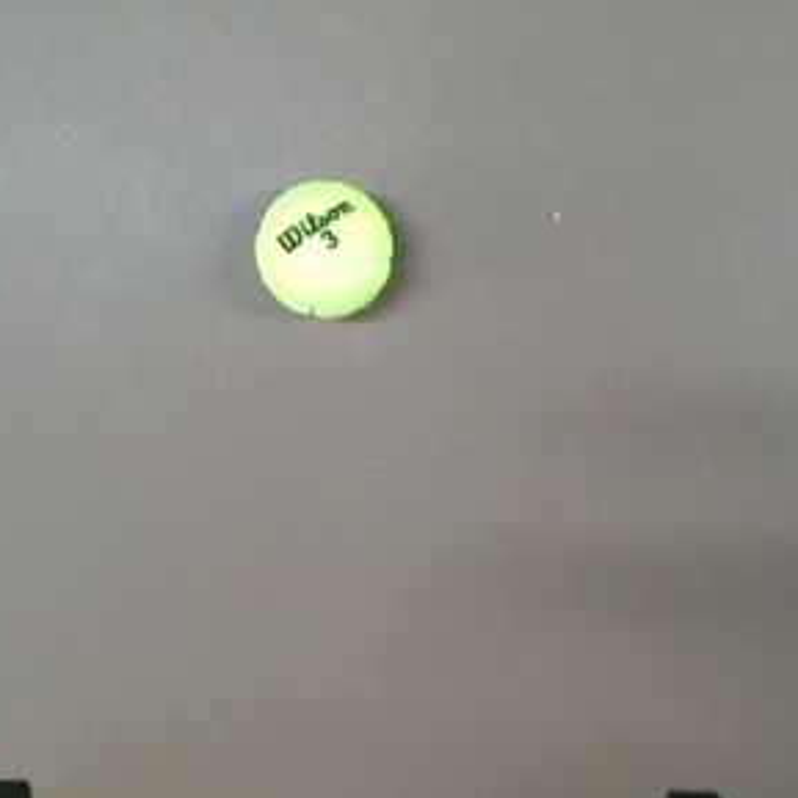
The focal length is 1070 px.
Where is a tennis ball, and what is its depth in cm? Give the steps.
Position in the image: (327, 247)
Edge pixels: (276, 200), (374, 298)
Size in pixels = sqrt((374 - 276)^2 + (298 - 200)^2) = 139 px
True size ≈ 6.7 cm
Distance from the camera = focal length * true size / size in pixels = 1070 * 6.7 / 139 = 51.6 cm
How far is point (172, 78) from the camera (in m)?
0.566
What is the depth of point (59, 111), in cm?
57.1
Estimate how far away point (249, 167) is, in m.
0.572
